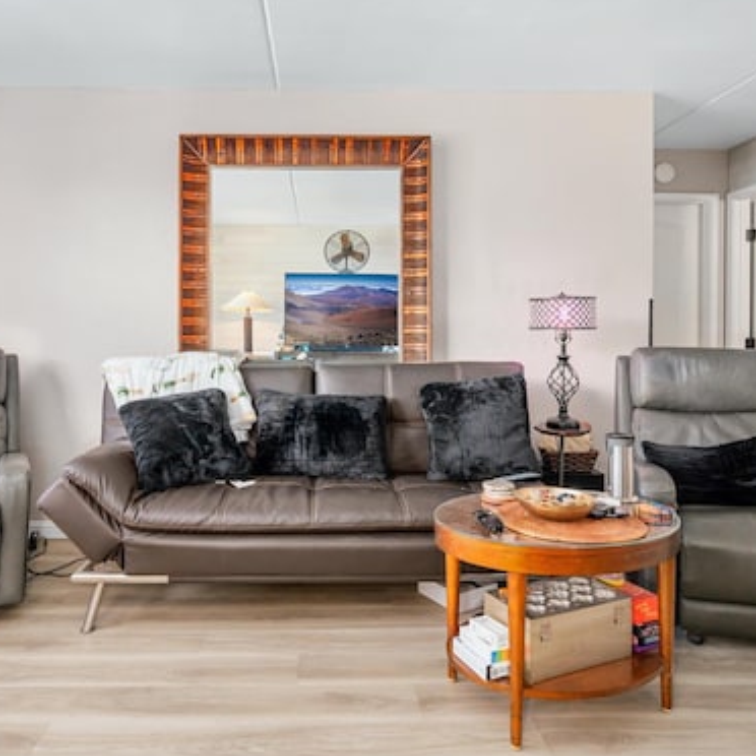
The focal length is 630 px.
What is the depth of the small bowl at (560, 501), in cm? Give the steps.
Endpoints: (515, 498), (594, 506)
True size ≈ 22.7 cm
Size in the image = √((594 - 515)² + (506 - 498)²) = 79 px
Depth = focal length × true size / size in the image = 630 × 22.7 / 79 = 181.0 cm
